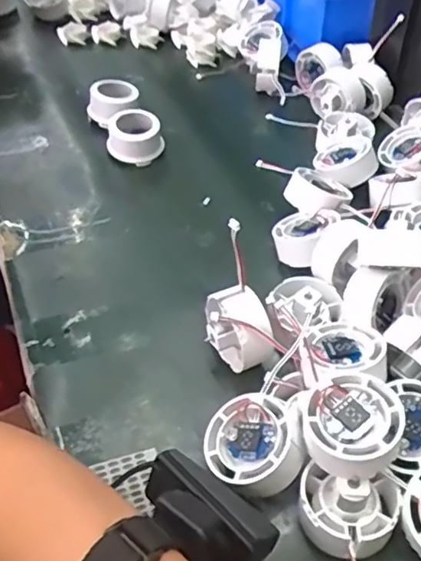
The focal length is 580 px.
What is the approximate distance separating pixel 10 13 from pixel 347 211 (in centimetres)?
58.9

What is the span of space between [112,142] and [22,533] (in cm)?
38.0

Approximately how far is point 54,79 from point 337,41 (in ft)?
1.065

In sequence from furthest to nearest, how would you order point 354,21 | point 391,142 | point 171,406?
point 354,21
point 391,142
point 171,406

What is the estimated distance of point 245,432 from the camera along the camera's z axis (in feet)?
1.102

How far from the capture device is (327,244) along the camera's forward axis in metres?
0.426

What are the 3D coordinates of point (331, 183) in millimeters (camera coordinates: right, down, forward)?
(105, -84, 499)

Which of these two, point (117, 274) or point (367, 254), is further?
point (117, 274)

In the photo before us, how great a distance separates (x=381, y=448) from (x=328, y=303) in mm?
139

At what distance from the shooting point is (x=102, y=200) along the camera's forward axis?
53.4cm

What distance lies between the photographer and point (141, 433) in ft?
1.204

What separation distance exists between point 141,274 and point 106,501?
0.215 m

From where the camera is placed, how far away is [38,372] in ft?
1.294

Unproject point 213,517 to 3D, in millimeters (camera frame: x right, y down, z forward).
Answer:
(1, 114, 277)

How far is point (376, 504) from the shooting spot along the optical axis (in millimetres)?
316

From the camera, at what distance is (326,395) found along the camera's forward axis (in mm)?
325

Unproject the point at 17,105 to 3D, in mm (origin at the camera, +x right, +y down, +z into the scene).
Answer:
(-208, -190, 641)

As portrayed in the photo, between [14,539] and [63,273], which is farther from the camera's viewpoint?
[63,273]

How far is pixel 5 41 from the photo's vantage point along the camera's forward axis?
782 mm

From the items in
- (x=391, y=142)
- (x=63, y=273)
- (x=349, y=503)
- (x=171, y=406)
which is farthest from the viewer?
(x=391, y=142)

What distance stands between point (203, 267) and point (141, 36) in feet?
1.291

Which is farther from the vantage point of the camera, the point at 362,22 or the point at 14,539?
the point at 362,22

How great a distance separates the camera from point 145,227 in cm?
50.5
